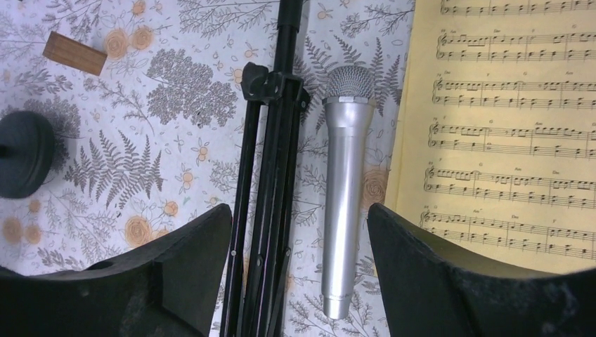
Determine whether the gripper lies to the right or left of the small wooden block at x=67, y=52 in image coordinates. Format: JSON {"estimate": "right"}
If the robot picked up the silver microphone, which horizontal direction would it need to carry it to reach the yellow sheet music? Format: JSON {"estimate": "right"}
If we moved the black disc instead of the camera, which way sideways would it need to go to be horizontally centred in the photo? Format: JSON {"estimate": "right"}
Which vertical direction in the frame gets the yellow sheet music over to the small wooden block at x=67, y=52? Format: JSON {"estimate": "up"}
